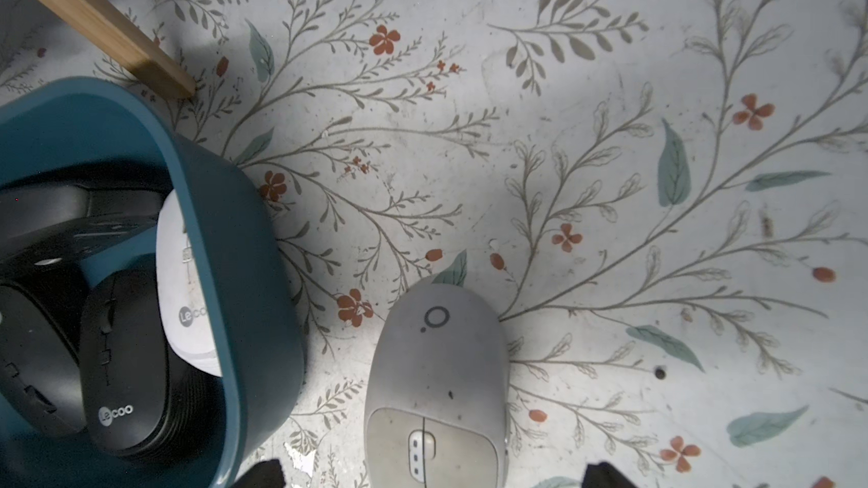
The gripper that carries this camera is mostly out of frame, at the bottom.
Question: Is the black mouse near (151, 401) rightward of where the gripper currently is?
Answer: Nope.

Question: How far forward until the jaws are level with the black mouse near (151, 401)?
Answer: Close to 6.2 centimeters.

